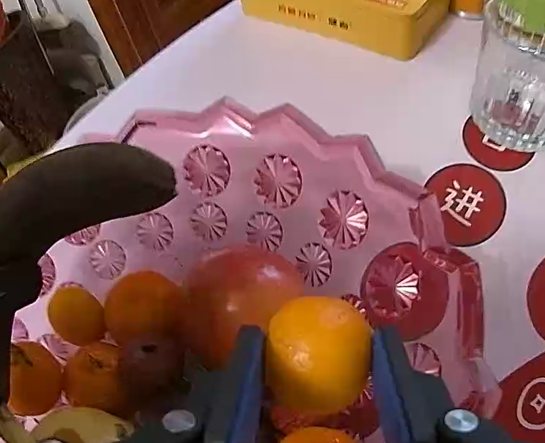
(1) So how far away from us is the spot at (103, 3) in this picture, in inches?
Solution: I'd estimate 37.2 inches.
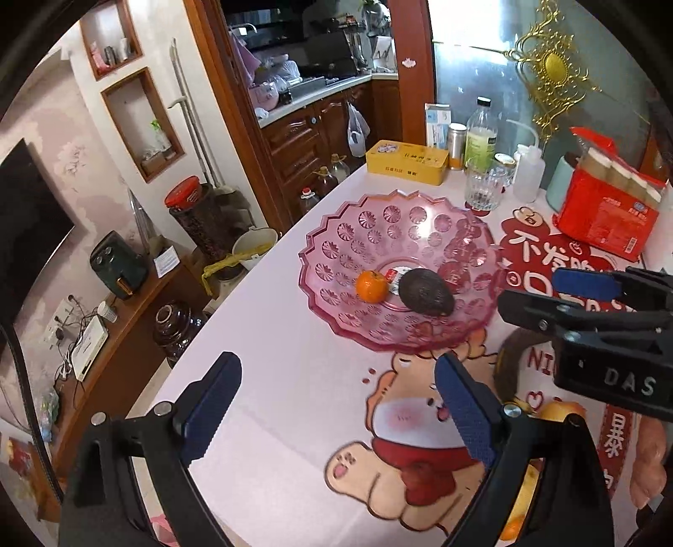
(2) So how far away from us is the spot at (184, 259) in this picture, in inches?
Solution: I'd estimate 45.0 inches.
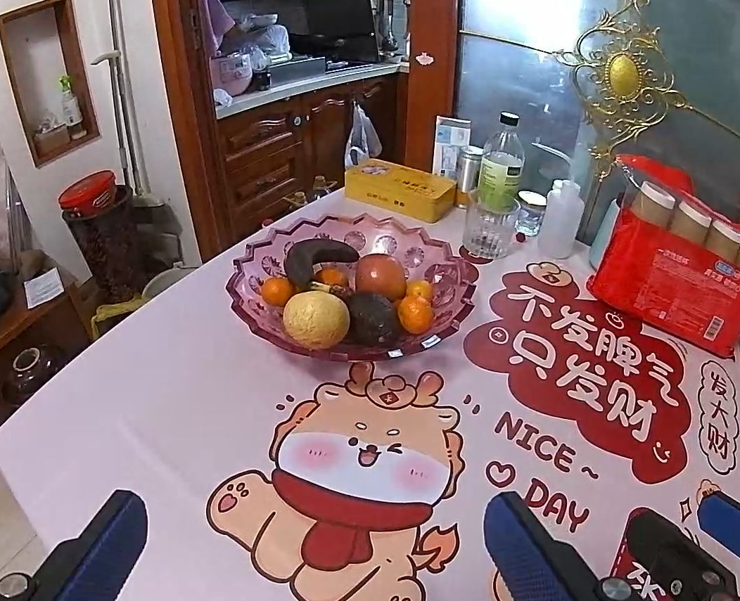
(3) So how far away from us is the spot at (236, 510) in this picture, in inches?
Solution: I'd estimate 12.9 inches.
